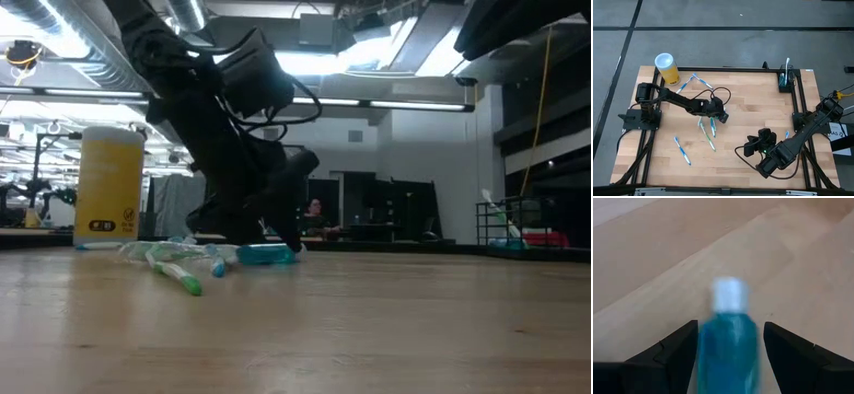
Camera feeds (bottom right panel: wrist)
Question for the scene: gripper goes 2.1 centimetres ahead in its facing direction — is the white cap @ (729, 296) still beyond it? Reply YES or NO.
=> NO
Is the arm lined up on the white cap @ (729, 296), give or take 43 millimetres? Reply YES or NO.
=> YES
